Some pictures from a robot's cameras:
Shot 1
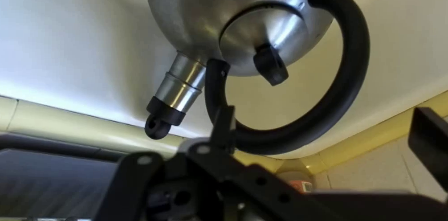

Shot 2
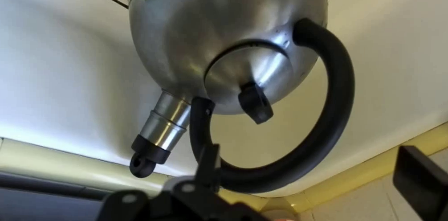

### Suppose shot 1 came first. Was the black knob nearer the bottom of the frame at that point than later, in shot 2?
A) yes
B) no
B

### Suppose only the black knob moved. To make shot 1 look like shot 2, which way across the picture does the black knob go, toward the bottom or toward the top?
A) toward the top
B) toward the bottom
B

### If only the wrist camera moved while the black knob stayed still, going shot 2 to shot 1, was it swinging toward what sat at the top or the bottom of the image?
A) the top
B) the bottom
B

